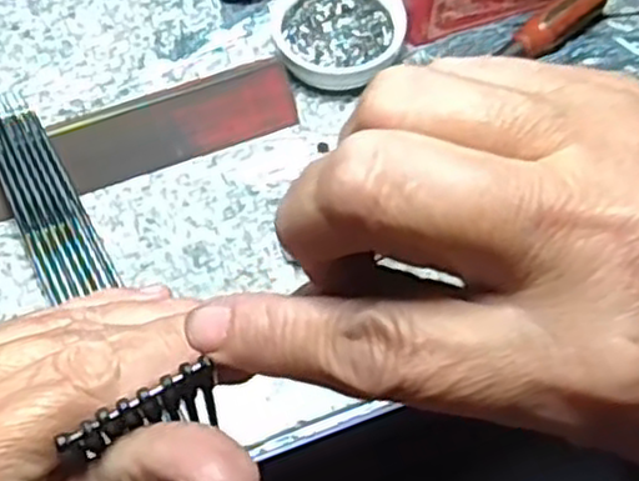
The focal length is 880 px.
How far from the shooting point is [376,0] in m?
0.507

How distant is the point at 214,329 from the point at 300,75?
13.15 inches

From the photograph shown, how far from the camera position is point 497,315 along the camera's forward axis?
153 millimetres

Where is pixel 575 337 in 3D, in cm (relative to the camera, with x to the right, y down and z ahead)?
(4.1, 1.6, 14.5)

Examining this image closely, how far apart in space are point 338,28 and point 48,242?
206mm

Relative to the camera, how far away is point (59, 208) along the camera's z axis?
0.430 m

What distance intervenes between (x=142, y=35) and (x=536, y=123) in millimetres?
402

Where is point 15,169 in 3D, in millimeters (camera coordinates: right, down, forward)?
(-153, -36, 432)

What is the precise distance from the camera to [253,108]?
0.477m

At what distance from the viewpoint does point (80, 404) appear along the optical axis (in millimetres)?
181

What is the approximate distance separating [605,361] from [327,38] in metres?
0.385

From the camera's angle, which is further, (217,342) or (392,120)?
(217,342)

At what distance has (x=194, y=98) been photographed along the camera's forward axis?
46.9 centimetres

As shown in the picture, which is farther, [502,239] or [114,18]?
[114,18]

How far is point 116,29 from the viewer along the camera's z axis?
0.518 metres

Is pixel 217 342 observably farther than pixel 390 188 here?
Yes

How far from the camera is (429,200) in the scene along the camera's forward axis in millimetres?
144

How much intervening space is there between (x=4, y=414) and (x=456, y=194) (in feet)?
0.334

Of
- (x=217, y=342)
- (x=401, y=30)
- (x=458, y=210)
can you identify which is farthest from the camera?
(x=401, y=30)

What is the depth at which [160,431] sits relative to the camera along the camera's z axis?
181mm

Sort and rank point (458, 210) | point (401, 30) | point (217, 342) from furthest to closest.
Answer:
1. point (401, 30)
2. point (217, 342)
3. point (458, 210)

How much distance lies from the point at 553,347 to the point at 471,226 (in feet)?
0.079

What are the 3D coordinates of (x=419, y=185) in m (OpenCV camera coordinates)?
(0.016, -0.009, 0.144)
